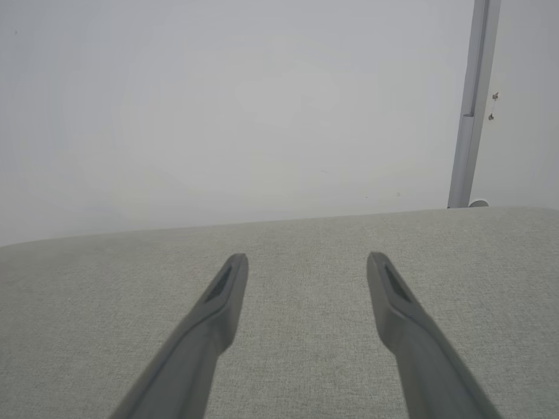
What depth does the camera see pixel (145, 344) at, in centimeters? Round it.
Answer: ~29 cm.
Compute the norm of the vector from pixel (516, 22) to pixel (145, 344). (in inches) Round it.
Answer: ~29 in.
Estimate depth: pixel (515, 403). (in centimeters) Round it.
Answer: ~19 cm.
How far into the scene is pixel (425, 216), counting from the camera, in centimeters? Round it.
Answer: ~42 cm.
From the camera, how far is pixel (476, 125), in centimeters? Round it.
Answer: ~56 cm.
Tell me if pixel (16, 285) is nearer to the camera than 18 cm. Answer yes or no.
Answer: No.
